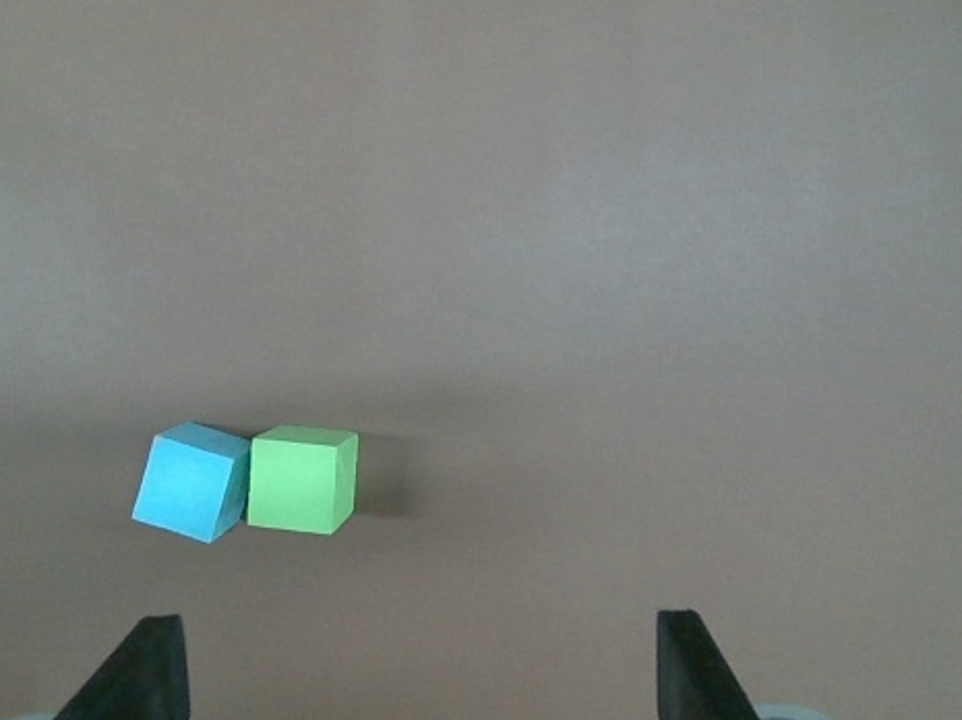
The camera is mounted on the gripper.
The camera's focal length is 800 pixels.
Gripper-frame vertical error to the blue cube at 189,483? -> Down by 0.086 m
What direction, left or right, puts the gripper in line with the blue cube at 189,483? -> Left
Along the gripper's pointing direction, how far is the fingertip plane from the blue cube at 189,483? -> 0.372 m
